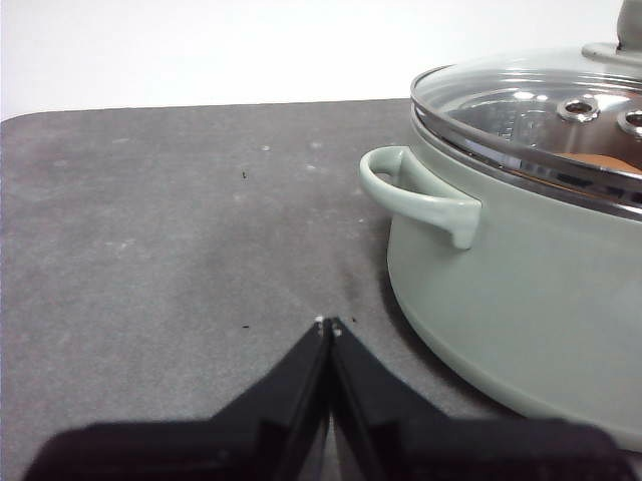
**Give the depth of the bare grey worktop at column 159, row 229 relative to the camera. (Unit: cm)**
Estimated at 40.2 centimeters.

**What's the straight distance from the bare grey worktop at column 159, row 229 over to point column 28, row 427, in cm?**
About 19.7 centimeters, straight-line.

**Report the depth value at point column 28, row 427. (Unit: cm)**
I'd estimate 23.7 centimeters.

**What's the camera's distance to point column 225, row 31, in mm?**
Somewhere near 671 millimeters.

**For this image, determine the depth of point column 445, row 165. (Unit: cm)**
Point column 445, row 165 sits about 21.2 centimeters away.

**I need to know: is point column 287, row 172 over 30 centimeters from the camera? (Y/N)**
Y.

